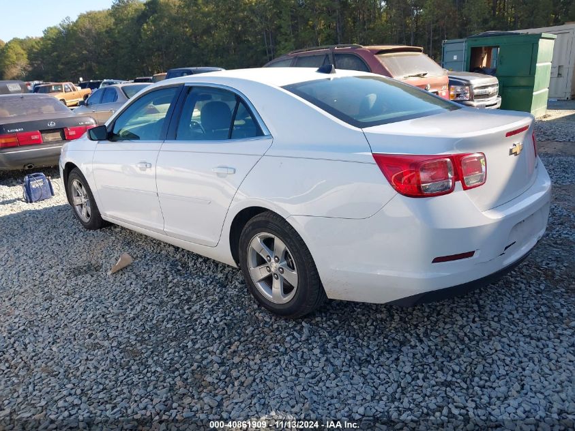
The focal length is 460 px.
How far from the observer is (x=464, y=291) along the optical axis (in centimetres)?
259

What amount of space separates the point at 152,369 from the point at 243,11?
2351 inches

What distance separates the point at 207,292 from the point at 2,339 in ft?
4.87

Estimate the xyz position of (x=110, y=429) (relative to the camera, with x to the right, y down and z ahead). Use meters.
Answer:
(-0.92, 1.11, 2.40)

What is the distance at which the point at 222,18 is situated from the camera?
60.5 m

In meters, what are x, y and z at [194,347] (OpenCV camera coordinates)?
(-0.61, 0.86, 3.03)

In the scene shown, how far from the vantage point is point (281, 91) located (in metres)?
3.16

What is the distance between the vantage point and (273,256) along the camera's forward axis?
3.13m

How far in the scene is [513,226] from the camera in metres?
2.66

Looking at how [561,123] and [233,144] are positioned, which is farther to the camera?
[561,123]

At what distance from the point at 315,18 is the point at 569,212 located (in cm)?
4746

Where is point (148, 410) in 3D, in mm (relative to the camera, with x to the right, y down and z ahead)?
(-752, 1053, 2507)

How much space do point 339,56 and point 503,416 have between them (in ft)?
23.7

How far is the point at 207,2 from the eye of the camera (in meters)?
62.8

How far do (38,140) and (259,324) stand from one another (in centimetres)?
651

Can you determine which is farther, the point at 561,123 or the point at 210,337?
the point at 561,123

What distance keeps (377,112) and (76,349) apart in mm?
2573

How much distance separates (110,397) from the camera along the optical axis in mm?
2631

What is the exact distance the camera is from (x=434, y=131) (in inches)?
102

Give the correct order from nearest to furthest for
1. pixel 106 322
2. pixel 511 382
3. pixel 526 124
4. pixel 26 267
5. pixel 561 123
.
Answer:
pixel 511 382
pixel 526 124
pixel 106 322
pixel 26 267
pixel 561 123

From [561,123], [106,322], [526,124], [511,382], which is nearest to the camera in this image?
[511,382]

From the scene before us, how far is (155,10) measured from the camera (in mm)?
72413

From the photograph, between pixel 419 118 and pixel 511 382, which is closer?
pixel 511 382
